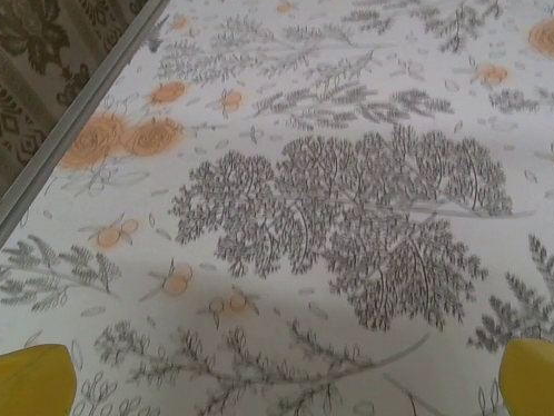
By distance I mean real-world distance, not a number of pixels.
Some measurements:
I want to know how far the point at x=387, y=145 is from the point at x=409, y=192.
Answer: 3.2cm.
I want to know how far the point at x=197, y=346 is from the point at x=26, y=90.
Answer: 26.6cm.
I want to know how far the point at x=176, y=159 is from the point at x=221, y=149.
Answer: 2.6cm.
